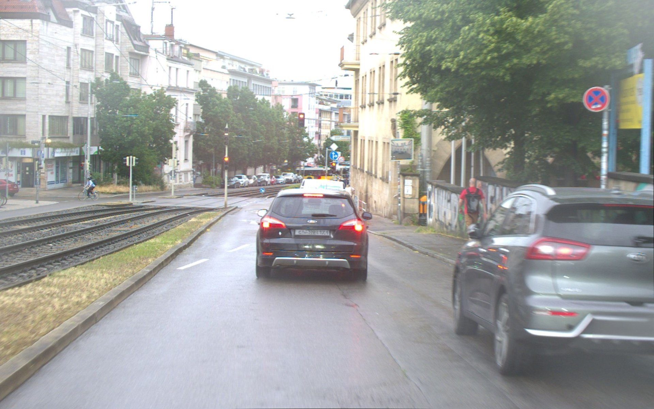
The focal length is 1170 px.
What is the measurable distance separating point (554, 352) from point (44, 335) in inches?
179

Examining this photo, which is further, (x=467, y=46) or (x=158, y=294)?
(x=467, y=46)

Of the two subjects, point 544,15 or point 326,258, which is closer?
point 326,258

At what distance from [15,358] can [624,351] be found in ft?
15.5

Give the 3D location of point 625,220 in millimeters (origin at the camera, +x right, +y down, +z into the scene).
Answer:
(2259, 146, 8759)

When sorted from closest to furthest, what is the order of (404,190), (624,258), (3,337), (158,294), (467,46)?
(624,258) < (3,337) < (158,294) < (467,46) < (404,190)

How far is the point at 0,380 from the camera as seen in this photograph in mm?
8364

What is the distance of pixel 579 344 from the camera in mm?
8749

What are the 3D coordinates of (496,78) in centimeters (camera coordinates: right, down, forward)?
(378, -266, 2568)

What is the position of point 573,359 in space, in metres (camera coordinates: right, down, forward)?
(1.86, 1.18, 8.72)

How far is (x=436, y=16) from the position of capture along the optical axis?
24.4 m

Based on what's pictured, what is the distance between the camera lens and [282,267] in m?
17.9

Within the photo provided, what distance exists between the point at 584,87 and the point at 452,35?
9.50ft

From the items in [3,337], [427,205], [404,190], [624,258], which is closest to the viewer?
[624,258]

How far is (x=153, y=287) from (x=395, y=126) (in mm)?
40717

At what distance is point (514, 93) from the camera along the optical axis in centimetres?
2573

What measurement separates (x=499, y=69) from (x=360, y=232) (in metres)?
7.46

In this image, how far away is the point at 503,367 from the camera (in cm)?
938

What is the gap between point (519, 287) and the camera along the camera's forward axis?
8788mm

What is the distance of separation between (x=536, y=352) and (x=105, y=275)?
8962 millimetres

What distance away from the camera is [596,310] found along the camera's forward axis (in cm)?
872

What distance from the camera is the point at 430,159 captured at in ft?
161

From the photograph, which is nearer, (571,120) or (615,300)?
(615,300)
